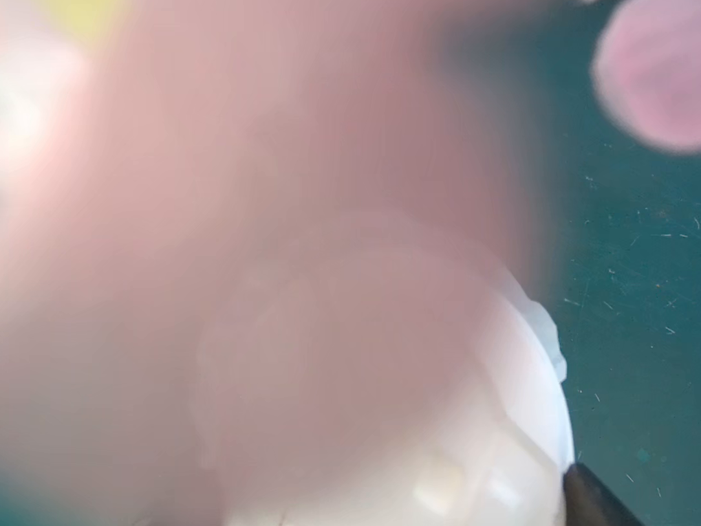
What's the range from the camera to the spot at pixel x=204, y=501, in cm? 9.1 centimetres
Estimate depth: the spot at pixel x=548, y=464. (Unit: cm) 9.6 centimetres
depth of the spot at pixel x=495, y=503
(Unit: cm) 9.3 centimetres
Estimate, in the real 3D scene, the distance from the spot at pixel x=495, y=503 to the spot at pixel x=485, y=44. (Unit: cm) 27.5 centimetres
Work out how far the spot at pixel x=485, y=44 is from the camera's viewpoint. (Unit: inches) 11.3 inches
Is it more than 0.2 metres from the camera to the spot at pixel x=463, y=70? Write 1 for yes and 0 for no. 1
